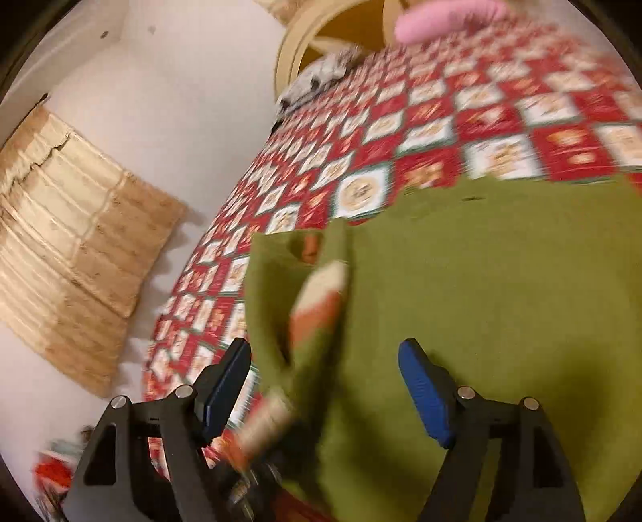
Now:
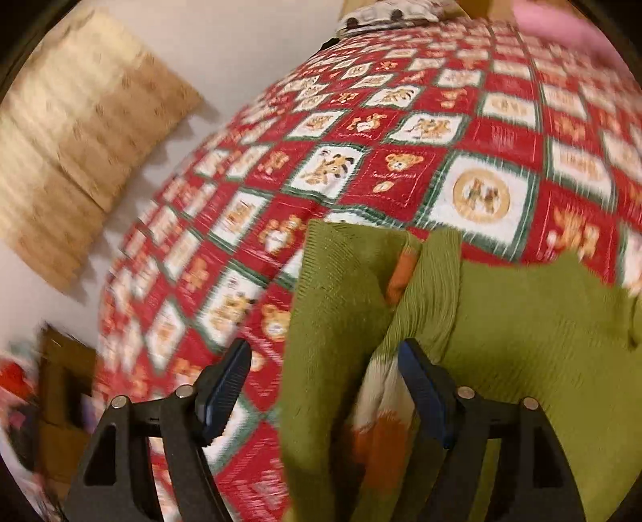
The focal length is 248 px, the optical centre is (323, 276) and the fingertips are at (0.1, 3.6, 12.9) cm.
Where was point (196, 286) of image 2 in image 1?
[217, 325]
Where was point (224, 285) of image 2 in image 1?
[235, 314]
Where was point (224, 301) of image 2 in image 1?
[237, 322]
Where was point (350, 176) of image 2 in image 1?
[292, 222]
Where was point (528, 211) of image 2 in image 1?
[387, 184]
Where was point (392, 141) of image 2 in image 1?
[313, 190]
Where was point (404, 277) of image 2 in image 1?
[312, 247]
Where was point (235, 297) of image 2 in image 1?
[240, 316]
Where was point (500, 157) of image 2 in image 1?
[371, 163]
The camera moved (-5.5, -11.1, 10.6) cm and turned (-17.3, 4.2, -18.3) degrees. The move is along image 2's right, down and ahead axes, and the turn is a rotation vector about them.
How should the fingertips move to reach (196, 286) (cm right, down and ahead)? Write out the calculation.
In image 1: (217, 325)
Lens distortion: small
With the camera's turn undone = (217, 325) rotated by (17.3, -4.2, 18.3) degrees = (196, 211)
Disparity in y = 211 - 286 = -75 px
Pixels from centre = 211 - 276 = -65 px
Depth = (focal length · move down - pixels from centre · move ahead) / disparity = (248 · (-11.1) - (-65) · 10.6) / (-75) = (-2752.8 - (-689)) / (-75) = -2063.8 / (-75) = 27.5 cm
Right of the camera ≈ -15.6 cm
Down from the camera ≈ 1.1 cm
From the fingertips = (right, down, depth) - fingertips = (-15.6, 1.1, 27.5) - (0.1, 3.6, 12.9) = (-15.7, -2.5, 14.6) cm
Between the fingers? no
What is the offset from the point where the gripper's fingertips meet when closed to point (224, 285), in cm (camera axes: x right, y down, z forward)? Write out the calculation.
In image 1: (235, 314)
Lens distortion: small
With the camera's turn undone = (235, 314) rotated by (17.3, -4.2, 18.3) degrees = (217, 206)
Disparity in y = 206 - 285 = -79 px
Pixels from centre = 206 - 276 = -70 px
Depth = (focal length · move down - pixels from centre · move ahead) / disparity = (248 · (-11.1) - (-70) · 10.6) / (-79) = (-2752.8 - (-742)) / (-79) = -2010.8 / (-79) = 25.5 cm
Right of the camera ≈ -10.8 cm
Down from the camera ≈ 1.0 cm
From the fingertips = (right, down, depth) - fingertips = (-10.8, 1.0, 25.5) - (0.1, 3.6, 12.9) = (-10.9, -2.6, 12.6) cm
Between the fingers? no
